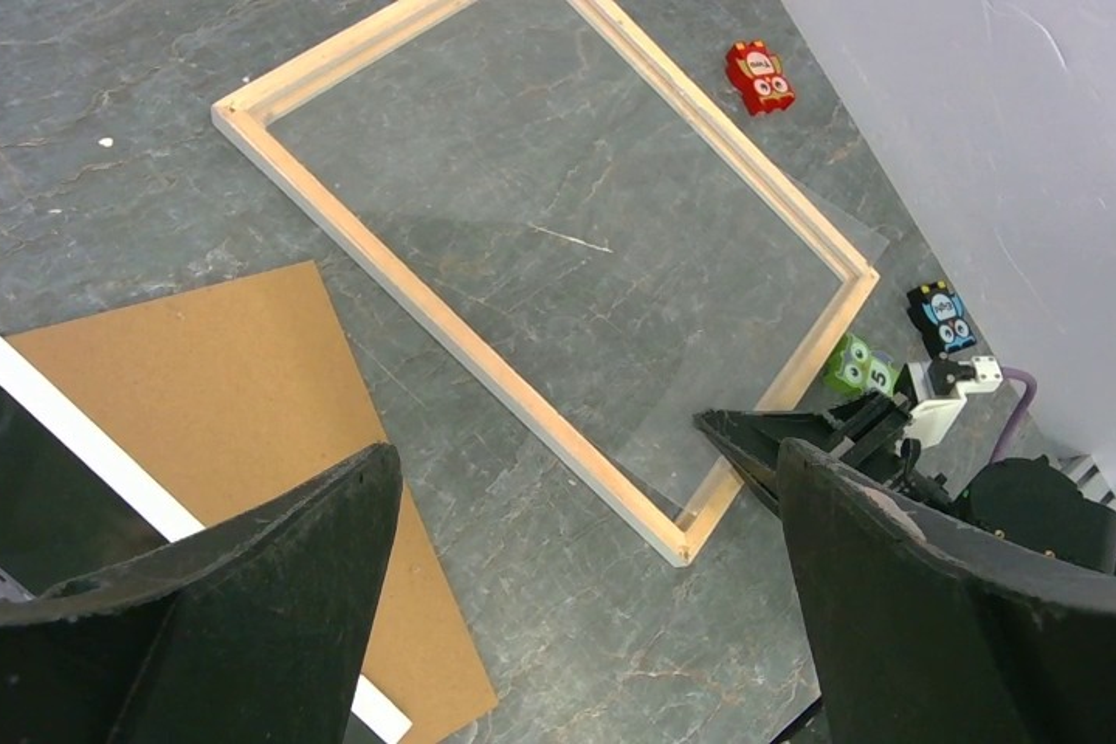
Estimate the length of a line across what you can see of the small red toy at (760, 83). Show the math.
True size ≈ 7.3 cm
Edges: (742, 41), (773, 111)
Apparent size = √((773 - 742)² + (111 - 41)²) = 77 px
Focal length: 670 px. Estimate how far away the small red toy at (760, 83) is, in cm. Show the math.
Depth = focal length × true size / apparent size = 670 × 7.3 / 77 = 63.5 cm
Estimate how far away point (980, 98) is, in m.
0.626
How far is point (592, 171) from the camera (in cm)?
54.6
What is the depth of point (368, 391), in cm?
42.5
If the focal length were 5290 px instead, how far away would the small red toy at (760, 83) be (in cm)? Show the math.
Depth = focal length × true size / apparent size = 5290 × 7.3 / 77 = 501.5 cm
